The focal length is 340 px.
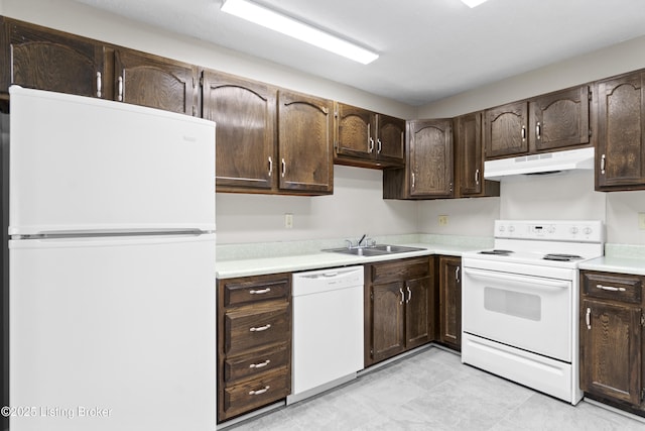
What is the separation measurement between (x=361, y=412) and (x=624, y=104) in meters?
2.71

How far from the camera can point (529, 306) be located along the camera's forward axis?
2447 millimetres

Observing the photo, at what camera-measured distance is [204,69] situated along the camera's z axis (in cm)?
216

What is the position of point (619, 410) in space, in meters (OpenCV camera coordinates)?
(1.88, 1.23, 2.13)

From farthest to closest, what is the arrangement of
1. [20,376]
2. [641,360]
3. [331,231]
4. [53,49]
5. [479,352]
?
1. [331,231]
2. [479,352]
3. [641,360]
4. [53,49]
5. [20,376]

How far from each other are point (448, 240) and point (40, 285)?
345 centimetres

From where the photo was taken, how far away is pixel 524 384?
2.44m

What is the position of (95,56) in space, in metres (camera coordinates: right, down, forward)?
(-1.21, -0.85, 1.80)

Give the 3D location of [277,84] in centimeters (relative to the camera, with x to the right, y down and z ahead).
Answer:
(-38, -112, 287)

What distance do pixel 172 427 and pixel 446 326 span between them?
2.36m

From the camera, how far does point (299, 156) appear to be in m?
2.58

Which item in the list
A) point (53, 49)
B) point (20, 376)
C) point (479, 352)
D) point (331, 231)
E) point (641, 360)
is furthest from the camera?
point (331, 231)

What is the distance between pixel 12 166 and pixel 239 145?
1225 mm

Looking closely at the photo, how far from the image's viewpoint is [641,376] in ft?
6.59

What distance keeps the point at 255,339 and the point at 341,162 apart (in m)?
1.76

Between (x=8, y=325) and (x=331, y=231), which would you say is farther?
(x=331, y=231)

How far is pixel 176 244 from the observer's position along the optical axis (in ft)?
5.19

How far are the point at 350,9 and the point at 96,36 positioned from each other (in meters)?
1.58

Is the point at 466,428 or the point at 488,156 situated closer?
the point at 466,428

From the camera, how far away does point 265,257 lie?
8.90 ft

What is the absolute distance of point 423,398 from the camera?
232 centimetres

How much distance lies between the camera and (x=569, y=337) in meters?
2.24

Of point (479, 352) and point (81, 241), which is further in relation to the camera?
point (479, 352)
